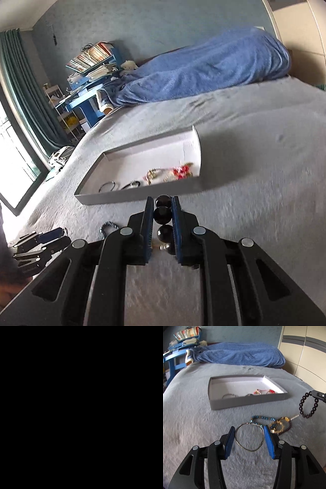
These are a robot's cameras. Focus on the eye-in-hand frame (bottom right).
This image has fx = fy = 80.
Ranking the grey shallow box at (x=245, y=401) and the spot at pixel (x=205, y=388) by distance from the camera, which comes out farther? The spot at pixel (x=205, y=388)
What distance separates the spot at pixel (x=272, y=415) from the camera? 220 mm
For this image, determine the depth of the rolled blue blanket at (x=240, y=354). 795 mm
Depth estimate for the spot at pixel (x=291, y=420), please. 208 mm
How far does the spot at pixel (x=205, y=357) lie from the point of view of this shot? 693 mm
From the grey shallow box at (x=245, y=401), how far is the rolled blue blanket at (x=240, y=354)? 853 mm
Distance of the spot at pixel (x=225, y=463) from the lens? 108 mm
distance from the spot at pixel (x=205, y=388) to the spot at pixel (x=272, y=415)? 286 mm
